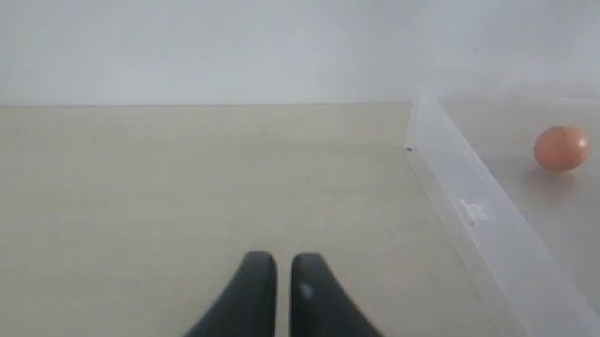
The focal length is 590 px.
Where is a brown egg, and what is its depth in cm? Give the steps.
Pixel: (564, 148)
Opposite edges: (562, 126), (562, 171)
Apparent size = 171 - 126 = 45 px
True size ≈ 4.1 cm
Depth = focal length × true size / apparent size = 590 × 4.1 / 45 = 53.8 cm
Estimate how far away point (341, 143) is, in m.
0.605
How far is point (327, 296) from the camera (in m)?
0.099
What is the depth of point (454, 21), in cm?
67.4
